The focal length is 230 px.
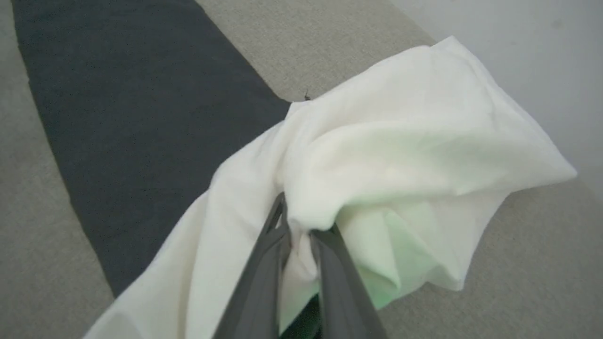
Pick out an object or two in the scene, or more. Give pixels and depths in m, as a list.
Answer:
- sleeve (141, 118): 0.141 m

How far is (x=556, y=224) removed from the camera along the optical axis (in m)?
0.188

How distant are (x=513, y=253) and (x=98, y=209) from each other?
276mm

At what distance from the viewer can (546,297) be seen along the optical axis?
6.32 inches

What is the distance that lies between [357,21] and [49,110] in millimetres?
254

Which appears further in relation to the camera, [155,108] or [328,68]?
[328,68]

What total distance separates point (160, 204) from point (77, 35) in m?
0.139

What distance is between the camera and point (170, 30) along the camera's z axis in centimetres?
16.6

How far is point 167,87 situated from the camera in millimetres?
150

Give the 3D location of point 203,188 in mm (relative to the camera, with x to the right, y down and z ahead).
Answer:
(-56, 11, 134)

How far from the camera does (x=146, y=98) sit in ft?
0.478

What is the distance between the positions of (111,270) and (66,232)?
0.034 meters

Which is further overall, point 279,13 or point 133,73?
point 279,13

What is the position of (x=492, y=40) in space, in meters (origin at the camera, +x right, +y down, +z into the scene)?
(0.287, -0.192, 0.330)

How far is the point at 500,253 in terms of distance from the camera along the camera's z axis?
6.36 inches

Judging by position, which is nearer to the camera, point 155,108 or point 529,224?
point 155,108

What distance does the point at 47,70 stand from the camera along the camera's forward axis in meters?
0.142

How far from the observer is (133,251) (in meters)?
0.121
